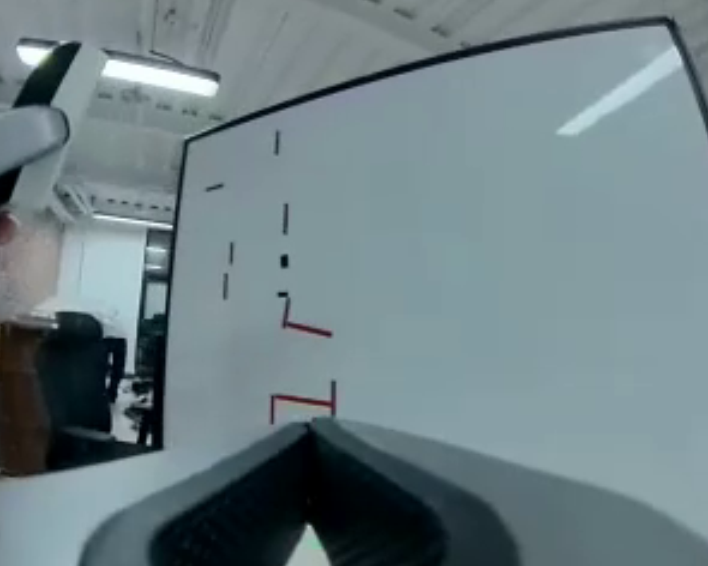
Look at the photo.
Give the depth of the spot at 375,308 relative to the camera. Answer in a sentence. It's 647 mm away.
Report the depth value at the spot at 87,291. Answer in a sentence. I'd say 3384 mm.
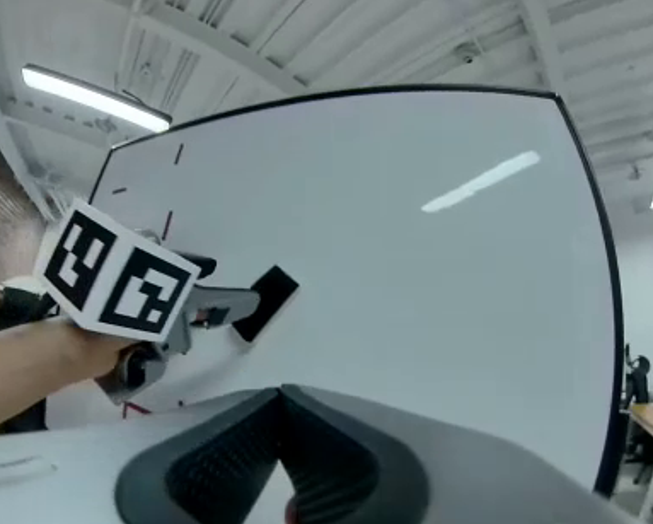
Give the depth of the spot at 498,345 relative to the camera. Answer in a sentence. It's 305 mm away.
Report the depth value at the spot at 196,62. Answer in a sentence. I'd say 1414 mm.
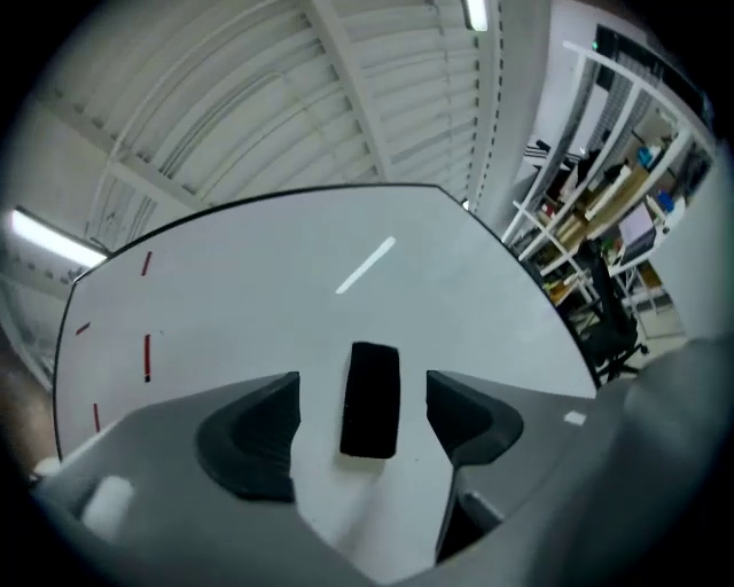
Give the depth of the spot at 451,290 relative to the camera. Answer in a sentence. It's 281 mm away.
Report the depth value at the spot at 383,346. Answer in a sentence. I'd say 202 mm.
